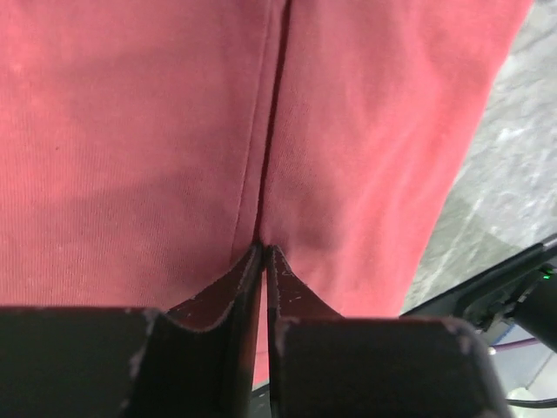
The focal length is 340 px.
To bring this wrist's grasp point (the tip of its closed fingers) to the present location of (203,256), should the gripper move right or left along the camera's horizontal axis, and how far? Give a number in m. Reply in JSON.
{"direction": "left", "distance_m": 0.023}

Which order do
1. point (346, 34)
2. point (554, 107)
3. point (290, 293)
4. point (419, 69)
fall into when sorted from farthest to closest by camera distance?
point (554, 107) → point (419, 69) → point (346, 34) → point (290, 293)

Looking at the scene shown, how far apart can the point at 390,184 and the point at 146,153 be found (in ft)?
0.371

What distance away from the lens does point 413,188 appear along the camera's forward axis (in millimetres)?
177

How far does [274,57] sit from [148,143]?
0.049 meters

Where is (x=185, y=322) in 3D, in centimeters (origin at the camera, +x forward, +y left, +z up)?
(6.9, 1.9, -2.3)

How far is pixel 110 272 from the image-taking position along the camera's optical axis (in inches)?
4.69

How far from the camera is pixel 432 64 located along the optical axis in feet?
0.469

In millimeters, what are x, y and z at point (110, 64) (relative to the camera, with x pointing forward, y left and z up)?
(91, 45, 40)

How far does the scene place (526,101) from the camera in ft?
0.636

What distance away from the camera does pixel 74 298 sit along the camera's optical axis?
0.385 ft

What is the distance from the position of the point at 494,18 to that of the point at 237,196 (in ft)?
0.437

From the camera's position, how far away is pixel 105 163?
0.102 meters

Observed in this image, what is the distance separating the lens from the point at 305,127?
12.6 cm

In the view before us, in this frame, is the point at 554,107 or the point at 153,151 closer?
the point at 153,151

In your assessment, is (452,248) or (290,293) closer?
(290,293)

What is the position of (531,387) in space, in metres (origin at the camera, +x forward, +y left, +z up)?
(0.675, -0.509, -0.352)

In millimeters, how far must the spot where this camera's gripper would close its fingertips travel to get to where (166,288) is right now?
43

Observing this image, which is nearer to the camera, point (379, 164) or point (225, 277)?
point (225, 277)

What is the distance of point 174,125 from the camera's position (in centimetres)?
10.7

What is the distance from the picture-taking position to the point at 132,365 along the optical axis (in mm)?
31

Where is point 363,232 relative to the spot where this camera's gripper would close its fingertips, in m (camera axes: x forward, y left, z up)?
(0.022, -0.049, 0.007)

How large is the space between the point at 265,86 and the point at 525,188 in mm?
232

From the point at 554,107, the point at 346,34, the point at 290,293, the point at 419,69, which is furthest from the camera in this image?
the point at 554,107

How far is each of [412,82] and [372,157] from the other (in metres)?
0.035

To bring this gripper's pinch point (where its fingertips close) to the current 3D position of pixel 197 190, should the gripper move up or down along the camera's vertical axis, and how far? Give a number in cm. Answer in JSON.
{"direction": "up", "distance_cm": 2.5}
